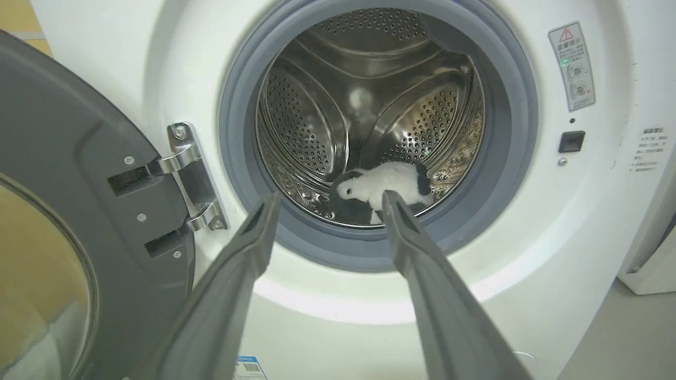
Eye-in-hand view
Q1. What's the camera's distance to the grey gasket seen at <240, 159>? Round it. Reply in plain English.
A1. It's about 29 centimeters away.

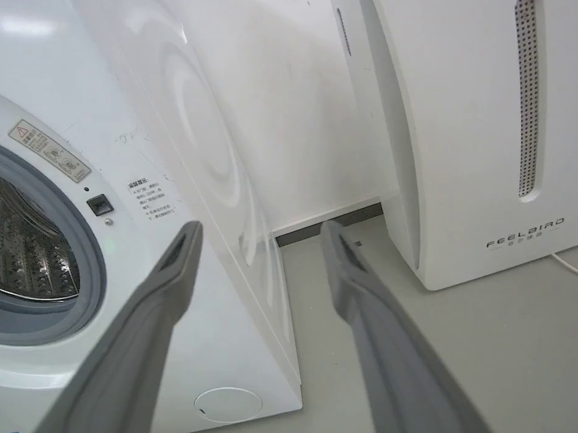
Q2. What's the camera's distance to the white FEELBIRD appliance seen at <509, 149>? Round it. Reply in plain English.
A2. It's about 48 centimeters away.

